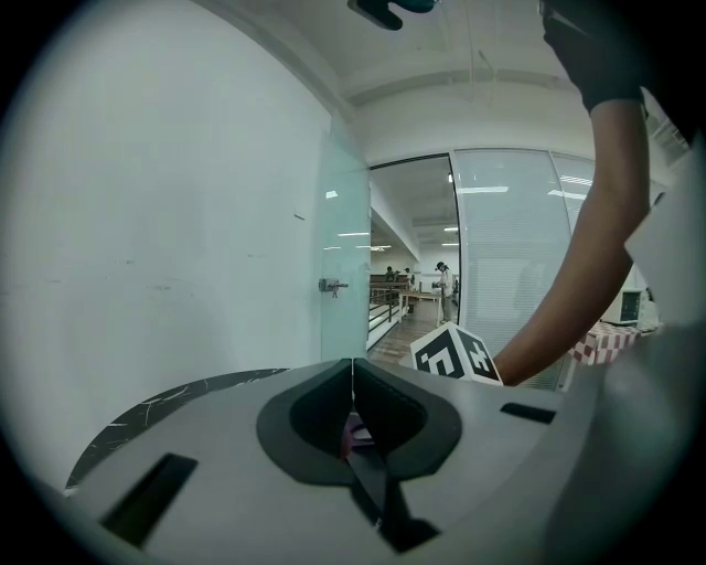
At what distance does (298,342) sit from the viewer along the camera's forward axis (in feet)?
3.132

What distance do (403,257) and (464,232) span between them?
1839 mm

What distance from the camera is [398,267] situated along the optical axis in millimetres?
3217

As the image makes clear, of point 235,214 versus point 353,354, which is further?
point 353,354

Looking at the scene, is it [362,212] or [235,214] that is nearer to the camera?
[235,214]

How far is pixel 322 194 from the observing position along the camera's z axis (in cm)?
110.4

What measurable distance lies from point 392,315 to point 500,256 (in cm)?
267.8

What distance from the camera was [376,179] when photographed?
1.888m

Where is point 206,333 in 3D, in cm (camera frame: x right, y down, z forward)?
(-57.5, 21.1, 51.8)

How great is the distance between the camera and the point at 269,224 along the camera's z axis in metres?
0.775

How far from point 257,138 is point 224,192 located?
1.201 feet

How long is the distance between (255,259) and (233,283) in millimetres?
152

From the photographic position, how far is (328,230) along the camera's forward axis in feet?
3.862

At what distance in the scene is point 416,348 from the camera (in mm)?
178

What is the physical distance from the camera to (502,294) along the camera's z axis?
1.175 metres

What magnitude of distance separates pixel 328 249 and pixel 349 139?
1223 millimetres

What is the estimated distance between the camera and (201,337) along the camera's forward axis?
0.497m

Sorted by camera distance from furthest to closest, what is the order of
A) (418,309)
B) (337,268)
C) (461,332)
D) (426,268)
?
1. (418,309)
2. (426,268)
3. (337,268)
4. (461,332)

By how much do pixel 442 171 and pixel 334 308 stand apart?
1.907 metres

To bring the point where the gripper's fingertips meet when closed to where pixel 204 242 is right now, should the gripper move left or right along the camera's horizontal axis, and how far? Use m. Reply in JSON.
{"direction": "left", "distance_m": 0.584}

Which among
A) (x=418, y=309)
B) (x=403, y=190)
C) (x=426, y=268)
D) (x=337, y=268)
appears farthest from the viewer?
(x=418, y=309)

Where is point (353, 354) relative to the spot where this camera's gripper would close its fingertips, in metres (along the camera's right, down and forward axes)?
(0.005, 0.670, 1.427)

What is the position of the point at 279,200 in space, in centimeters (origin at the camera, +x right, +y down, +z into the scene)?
(-39.3, -43.6, 80.9)

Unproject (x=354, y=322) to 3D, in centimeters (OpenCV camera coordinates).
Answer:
(2.3, 39.8, 153.7)

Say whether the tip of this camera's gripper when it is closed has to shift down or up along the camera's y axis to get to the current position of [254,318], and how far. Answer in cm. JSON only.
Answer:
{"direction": "down", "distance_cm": 12.7}

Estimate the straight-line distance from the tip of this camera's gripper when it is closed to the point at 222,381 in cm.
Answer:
57.6

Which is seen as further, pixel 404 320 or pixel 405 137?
pixel 404 320
